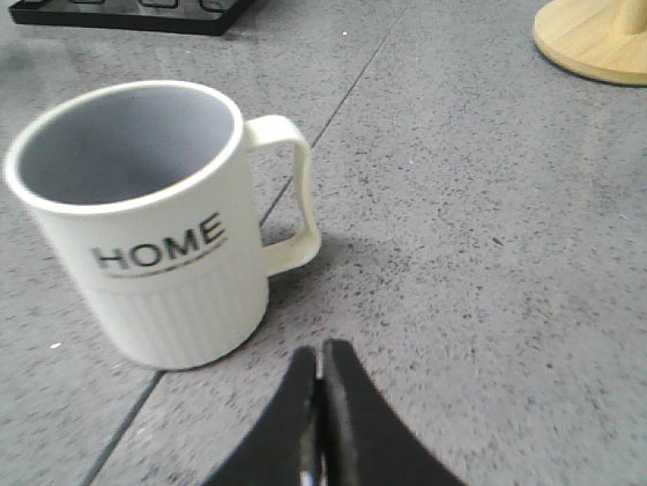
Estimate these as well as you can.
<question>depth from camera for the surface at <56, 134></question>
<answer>8.2 inches</answer>
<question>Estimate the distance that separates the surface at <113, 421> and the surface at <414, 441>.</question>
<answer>7.3 inches</answer>
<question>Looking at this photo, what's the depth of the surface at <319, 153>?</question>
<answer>14.0 inches</answer>
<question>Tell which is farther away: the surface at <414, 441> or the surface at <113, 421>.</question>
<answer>the surface at <113, 421></answer>
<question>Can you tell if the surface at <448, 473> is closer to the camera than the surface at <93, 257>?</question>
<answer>yes</answer>
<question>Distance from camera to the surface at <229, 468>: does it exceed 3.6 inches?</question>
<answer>no</answer>
